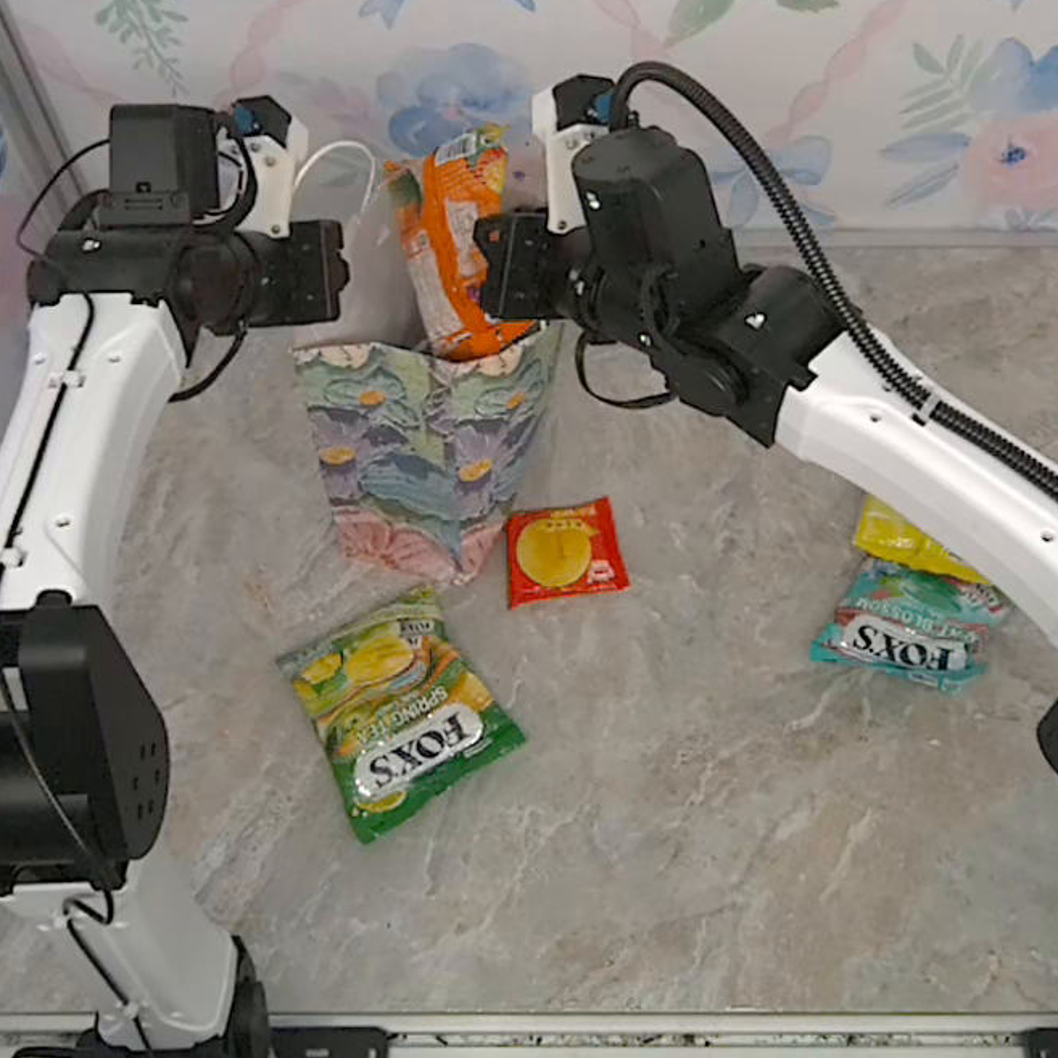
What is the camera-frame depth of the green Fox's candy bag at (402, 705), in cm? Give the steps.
Opposite edges: (354, 609), (450, 801)
Real size ≈ 16.3 cm
Size in the image = √((450 - 354)² + (801 - 609)²) = 215 px
Focal length ≈ 1200 px
Distance from the camera = focal length × real size / size in the image = 1200 × 16.3 / 215 = 91.0 cm
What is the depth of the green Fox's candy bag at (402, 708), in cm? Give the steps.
Opposite edges: (328, 745), (475, 671)
Real size ≈ 11.8 cm
Size in the image = √((475 - 328)² + (745 - 671)²) = 165 px
Distance from the camera = focal length × real size / size in the image = 1200 × 11.8 / 165 = 85.8 cm
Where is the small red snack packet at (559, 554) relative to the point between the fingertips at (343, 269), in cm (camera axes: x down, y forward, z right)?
22.5, 11.6, 15.3
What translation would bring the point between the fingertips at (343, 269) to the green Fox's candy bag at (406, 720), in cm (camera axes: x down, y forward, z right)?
33.0, 1.0, 4.4
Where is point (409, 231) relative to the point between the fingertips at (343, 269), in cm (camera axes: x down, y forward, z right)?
-2.6, -2.0, 5.1
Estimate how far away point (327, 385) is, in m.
0.828
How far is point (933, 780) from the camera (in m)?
0.885
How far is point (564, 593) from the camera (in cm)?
97.3
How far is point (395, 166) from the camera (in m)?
0.870
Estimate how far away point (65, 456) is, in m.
0.520
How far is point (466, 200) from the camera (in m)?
0.809
